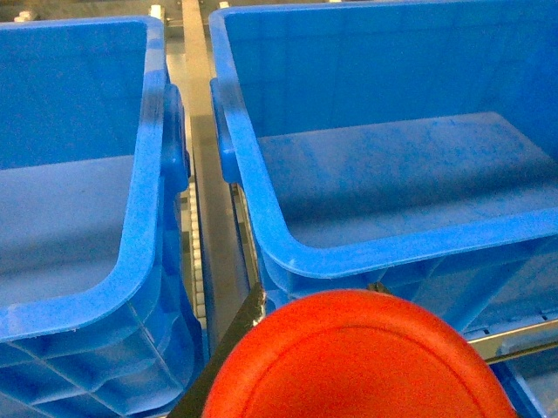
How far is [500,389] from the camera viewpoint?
0.06 meters

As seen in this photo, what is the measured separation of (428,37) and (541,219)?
0.33 metres

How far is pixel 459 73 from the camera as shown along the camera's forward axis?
1.511 ft

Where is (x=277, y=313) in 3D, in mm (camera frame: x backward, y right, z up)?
(-76, -2, -20)

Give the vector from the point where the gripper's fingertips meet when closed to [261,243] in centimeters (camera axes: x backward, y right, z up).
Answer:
(-5.1, -1.9, 1.2)

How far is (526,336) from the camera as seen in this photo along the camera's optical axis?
0.30 m

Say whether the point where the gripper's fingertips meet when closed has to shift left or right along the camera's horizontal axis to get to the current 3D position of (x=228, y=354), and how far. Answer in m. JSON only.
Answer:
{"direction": "left", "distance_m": 0.020}

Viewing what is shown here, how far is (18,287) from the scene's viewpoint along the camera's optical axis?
31.8 cm

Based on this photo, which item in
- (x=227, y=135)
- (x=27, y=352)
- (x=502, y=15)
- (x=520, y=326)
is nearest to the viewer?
(x=27, y=352)

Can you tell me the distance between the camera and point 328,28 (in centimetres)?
37.4

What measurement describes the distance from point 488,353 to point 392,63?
0.33m

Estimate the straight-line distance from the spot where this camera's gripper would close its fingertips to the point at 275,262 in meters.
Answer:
0.06

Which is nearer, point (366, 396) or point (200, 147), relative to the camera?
point (366, 396)

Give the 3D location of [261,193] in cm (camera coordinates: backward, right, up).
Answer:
(-17.2, -1.2, 1.3)

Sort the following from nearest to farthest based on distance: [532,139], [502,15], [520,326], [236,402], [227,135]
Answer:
[236,402]
[227,135]
[520,326]
[502,15]
[532,139]

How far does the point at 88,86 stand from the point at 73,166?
10.4cm

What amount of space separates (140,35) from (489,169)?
16.80 inches

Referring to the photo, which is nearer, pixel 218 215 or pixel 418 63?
pixel 218 215

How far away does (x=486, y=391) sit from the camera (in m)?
0.06

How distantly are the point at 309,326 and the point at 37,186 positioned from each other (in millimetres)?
431

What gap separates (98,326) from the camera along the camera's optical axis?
143mm

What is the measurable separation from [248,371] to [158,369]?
162 millimetres

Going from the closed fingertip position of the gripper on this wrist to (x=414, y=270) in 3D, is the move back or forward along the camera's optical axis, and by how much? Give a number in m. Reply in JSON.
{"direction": "forward", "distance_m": 0.068}

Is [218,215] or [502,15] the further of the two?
[502,15]

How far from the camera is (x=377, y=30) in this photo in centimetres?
39.0

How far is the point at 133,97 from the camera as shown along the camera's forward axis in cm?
37.5

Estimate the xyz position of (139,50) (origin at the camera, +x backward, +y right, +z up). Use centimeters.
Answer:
(-34.1, -14.2, 16.4)
